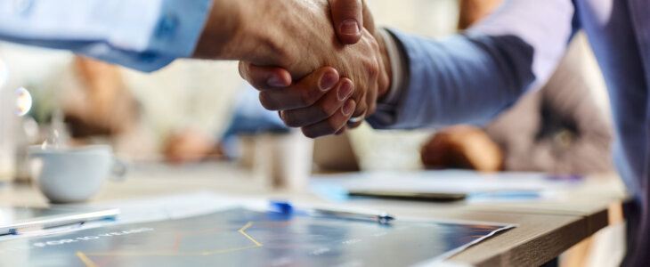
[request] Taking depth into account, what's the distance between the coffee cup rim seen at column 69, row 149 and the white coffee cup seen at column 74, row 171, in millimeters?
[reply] About 41 millimeters apart.
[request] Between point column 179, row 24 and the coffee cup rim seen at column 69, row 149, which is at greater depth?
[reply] The coffee cup rim seen at column 69, row 149 is the more distant one.
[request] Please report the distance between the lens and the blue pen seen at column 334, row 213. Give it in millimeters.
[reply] 698 millimeters, roughly.
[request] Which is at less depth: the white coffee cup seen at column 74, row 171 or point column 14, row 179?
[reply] Looks like the white coffee cup seen at column 74, row 171.
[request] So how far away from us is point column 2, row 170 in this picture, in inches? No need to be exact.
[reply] The depth is 41 inches.
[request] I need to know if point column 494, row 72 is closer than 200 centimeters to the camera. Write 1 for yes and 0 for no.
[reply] 1
